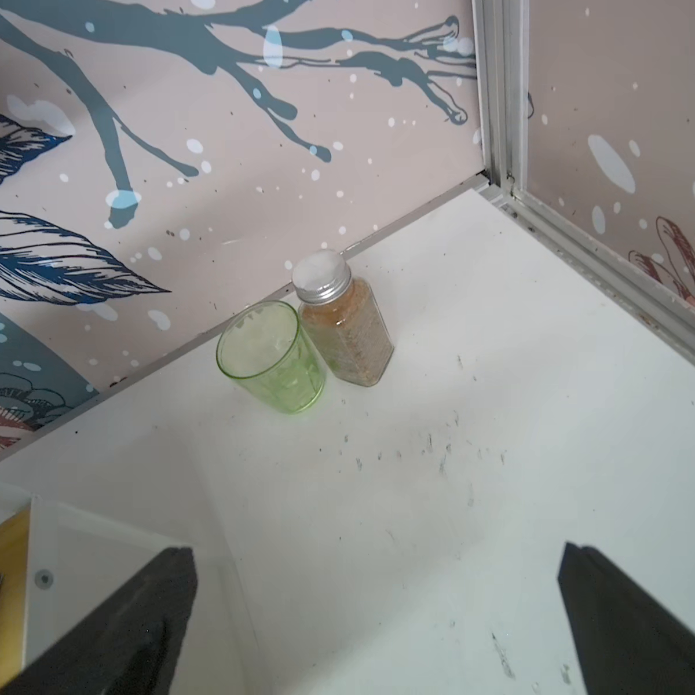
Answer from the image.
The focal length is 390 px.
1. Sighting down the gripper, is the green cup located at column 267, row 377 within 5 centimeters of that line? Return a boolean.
False
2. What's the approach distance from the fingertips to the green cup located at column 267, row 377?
Roughly 7.7 inches.
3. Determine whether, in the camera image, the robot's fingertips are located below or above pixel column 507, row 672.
Above.
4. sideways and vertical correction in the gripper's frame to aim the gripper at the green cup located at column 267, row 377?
Left by 3.3 inches and down by 2.7 inches.
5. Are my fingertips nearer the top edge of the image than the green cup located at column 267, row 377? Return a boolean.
False.
